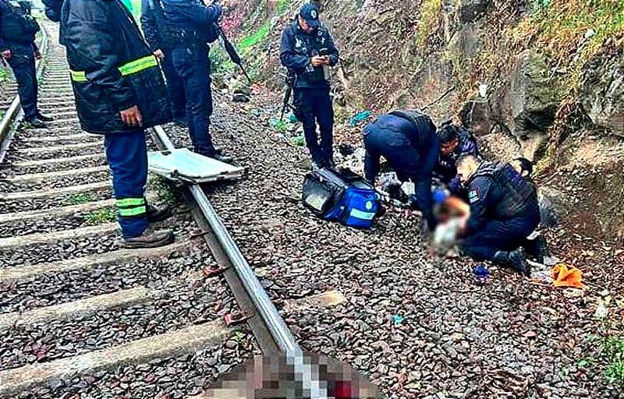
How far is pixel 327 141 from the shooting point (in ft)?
21.6

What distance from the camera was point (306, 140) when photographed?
6.52 metres

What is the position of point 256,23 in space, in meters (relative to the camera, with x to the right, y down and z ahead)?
(-1.52, -4.80, 15.12)

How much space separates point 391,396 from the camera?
2846 millimetres

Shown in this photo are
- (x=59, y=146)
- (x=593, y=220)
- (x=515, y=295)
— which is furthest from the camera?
(x=59, y=146)

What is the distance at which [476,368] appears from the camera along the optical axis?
309 centimetres

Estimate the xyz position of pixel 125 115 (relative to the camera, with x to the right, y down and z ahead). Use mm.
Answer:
(-1392, -627, 4148)

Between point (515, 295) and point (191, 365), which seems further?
point (515, 295)

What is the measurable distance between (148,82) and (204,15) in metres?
2.23

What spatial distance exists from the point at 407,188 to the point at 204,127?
8.04ft

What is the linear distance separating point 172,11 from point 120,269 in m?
3.42

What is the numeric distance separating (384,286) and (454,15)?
14.6 ft

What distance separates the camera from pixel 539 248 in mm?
4555

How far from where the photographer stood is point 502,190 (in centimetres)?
450

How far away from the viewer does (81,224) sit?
15.4ft

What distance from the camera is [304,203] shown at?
207 inches

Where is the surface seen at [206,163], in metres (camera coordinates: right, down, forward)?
(-1.07, -0.37, 5.62)

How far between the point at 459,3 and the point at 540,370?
5.00 metres

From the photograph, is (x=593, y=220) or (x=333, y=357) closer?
(x=333, y=357)

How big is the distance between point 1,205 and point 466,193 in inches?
171

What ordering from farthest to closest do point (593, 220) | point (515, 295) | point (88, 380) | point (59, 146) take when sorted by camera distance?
point (59, 146) → point (593, 220) → point (515, 295) → point (88, 380)

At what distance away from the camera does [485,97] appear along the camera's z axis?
242 inches

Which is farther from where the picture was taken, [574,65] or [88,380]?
[574,65]
